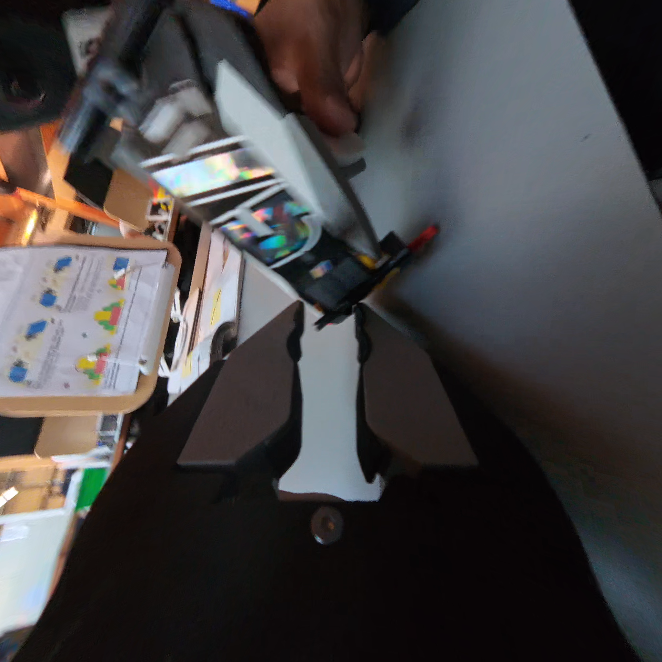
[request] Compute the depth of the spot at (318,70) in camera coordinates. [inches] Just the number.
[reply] 5.4
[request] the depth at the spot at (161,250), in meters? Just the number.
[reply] 0.551
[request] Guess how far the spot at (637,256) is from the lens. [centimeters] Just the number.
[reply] 7.5
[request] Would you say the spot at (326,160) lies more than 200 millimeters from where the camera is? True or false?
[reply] False
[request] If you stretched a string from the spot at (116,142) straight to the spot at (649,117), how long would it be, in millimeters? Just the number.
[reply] 185
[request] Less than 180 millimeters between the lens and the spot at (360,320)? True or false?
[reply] True
